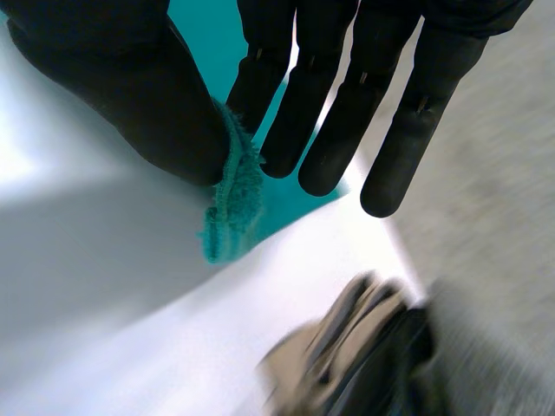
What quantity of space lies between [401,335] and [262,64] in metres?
0.24

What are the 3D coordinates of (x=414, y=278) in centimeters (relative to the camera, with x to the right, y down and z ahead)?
(26.0, 13.6, 62.9)

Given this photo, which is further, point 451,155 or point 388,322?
point 451,155

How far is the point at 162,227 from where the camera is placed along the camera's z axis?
226mm

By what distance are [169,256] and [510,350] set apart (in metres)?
0.21

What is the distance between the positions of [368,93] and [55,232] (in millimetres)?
165

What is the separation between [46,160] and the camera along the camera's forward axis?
18.6cm

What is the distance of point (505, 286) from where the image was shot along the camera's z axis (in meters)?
0.56

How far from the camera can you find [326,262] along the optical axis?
0.38m

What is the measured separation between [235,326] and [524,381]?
0.17 m

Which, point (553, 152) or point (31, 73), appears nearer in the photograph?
point (31, 73)

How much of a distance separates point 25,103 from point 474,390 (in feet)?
0.97

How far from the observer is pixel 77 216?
0.19 m

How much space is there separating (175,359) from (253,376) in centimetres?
6.6

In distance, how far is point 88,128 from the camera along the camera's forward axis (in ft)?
0.70

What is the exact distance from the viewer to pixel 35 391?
0.482ft

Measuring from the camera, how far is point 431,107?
11.5cm

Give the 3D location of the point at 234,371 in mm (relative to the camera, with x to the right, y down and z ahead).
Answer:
(-27, 111, 228)

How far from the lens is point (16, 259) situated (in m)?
0.16

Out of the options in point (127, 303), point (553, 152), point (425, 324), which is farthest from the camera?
point (553, 152)

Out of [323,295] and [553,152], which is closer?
[323,295]

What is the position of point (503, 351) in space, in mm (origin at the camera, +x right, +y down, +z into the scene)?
(135, 86, 199)

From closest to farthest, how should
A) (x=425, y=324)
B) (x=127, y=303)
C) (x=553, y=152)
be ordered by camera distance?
(x=127, y=303) < (x=425, y=324) < (x=553, y=152)
